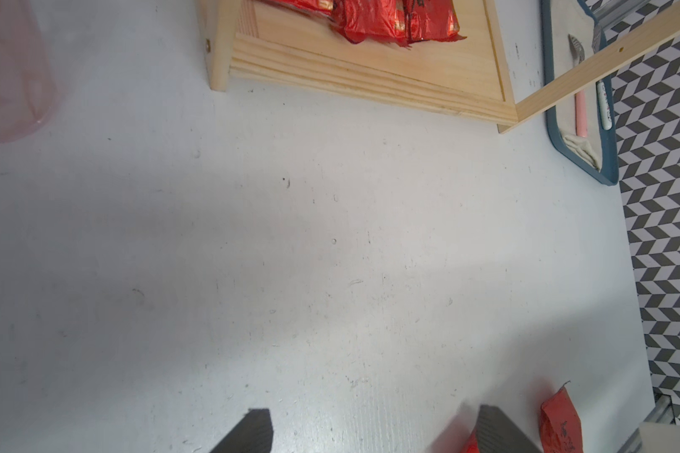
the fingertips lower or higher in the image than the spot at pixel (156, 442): higher
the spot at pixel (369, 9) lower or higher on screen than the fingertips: higher
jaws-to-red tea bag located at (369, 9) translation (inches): right 0.2, up 5.6, forward 6.9
